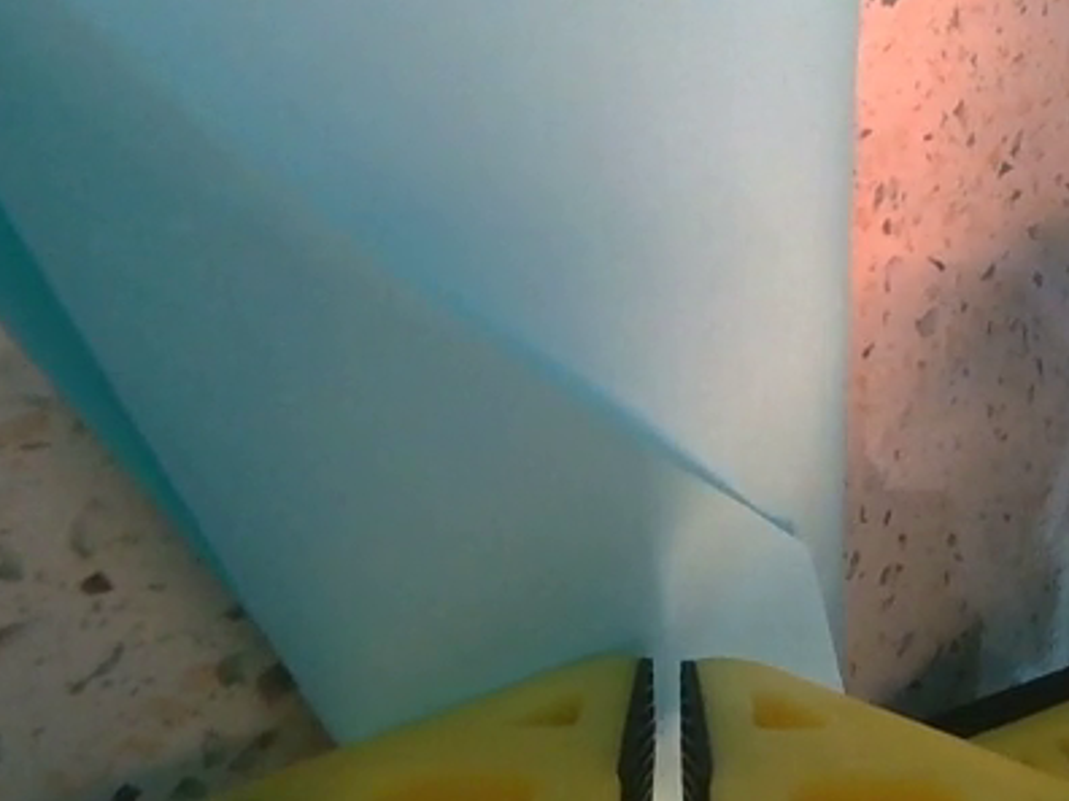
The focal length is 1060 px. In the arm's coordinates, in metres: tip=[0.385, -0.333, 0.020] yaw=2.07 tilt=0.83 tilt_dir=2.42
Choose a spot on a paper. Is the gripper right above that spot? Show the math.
Paper: at (398, 171)
Going straight down, the gripper lands at: (652, 696)
Error right in the picture ≈ -0.022 m
Error up in the picture ≈ 0.048 m
Picture right, in the arm's axes = (cos(yaw), sin(yaw)) = (cos(2.07), sin(2.07)) = (-0.479, 0.878)
Picture up, in the arm's axes = (-sin(yaw), cos(yaw)) = (-0.878, -0.479)
Move = error right × picture right + error up × picture up = -0.022 × (-0.479, 0.878) + 0.048 × (-0.878, -0.479) = (-0.032, -0.042) m
Target = tip + move = (0.385, -0.333) + (-0.032, -0.042) = (0.353, -0.375) m
Distance to move = √((-0.032)² + (-0.042)²) = 0.053 m
Lined up (within 0.02 m)? 0.053 ≥ 0.02, so no
